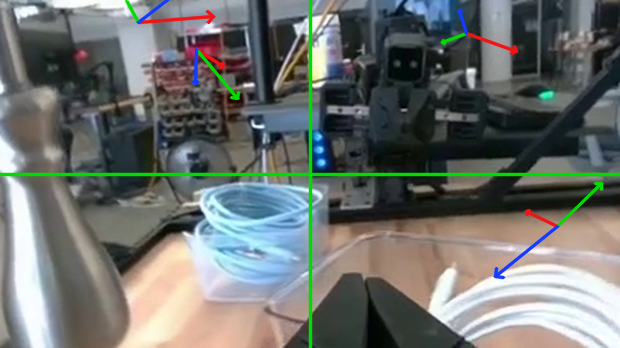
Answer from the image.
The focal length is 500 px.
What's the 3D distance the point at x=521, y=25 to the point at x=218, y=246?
Around 151.6 inches.
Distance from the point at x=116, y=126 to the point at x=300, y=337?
Around 164.8 inches.
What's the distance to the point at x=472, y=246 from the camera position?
Around 19.9 inches.
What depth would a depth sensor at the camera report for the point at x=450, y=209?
Around 28.4 inches.
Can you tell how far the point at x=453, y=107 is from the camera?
Around 23.9 inches.
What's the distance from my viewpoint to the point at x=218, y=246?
Around 20.7 inches.
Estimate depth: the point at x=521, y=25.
Around 149.0 inches.
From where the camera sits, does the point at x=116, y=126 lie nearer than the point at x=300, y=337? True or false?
False.
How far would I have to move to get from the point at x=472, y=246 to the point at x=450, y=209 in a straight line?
Around 8.7 inches.
